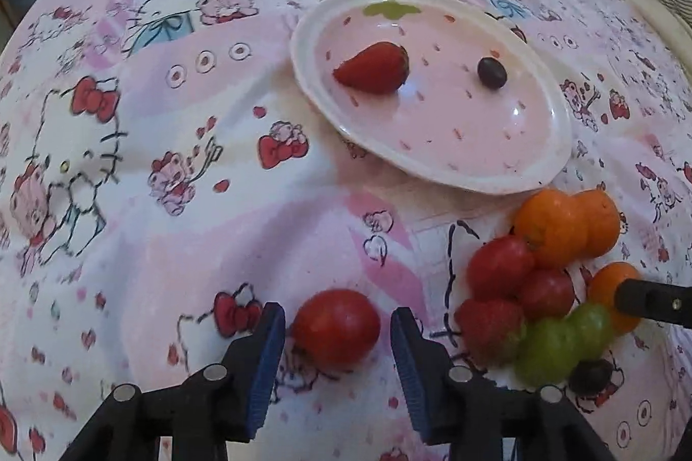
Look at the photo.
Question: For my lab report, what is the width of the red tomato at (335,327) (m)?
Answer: 0.030 m.

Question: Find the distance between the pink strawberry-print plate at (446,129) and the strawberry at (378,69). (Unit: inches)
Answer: 2.2 in.

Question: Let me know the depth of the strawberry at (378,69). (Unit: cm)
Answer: 16.8 cm.

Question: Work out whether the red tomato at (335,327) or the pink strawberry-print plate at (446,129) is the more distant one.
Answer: The pink strawberry-print plate.

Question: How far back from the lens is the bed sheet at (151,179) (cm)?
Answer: 15.4 cm.

